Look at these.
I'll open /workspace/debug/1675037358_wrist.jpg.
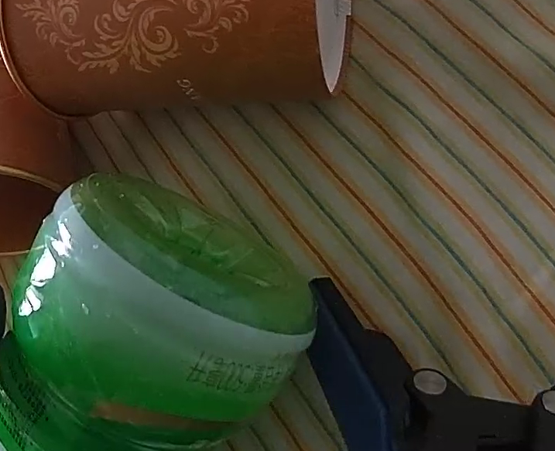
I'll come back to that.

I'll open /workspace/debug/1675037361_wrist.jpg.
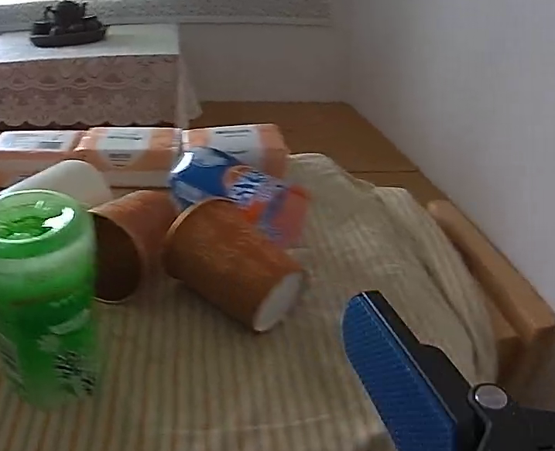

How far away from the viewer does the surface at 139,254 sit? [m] 0.315 meters.
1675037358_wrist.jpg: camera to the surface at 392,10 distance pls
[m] 0.126 meters.
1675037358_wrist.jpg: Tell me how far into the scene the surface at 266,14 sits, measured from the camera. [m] 0.093 meters.
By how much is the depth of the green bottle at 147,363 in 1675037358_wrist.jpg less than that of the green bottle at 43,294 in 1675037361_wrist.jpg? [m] 0.123 meters.
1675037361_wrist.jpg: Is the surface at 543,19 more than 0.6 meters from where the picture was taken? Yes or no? Yes.
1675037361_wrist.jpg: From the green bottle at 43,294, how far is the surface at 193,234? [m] 0.135 meters.
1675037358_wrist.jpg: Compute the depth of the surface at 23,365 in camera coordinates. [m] 0.086 meters.
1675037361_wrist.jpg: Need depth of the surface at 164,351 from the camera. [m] 0.302 meters.
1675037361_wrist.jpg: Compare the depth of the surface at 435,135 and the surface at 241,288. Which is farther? The surface at 435,135.
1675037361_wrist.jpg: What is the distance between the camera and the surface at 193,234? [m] 0.325 meters.
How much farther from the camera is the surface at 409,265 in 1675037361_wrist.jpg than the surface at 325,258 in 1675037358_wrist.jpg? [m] 0.281 meters.
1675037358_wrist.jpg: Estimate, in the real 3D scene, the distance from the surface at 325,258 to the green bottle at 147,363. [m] 0.064 meters.
